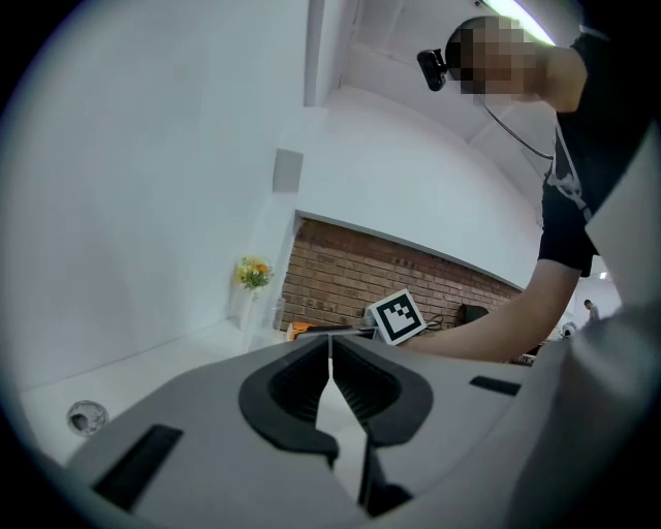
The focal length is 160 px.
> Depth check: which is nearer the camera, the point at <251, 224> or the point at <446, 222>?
the point at <251, 224>
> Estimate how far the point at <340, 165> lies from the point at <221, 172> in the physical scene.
0.761 metres
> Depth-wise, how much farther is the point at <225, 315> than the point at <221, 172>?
0.240 metres
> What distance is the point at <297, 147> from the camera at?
0.670 metres
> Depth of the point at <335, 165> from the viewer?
0.905 metres
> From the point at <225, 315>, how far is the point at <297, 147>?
0.876 metres
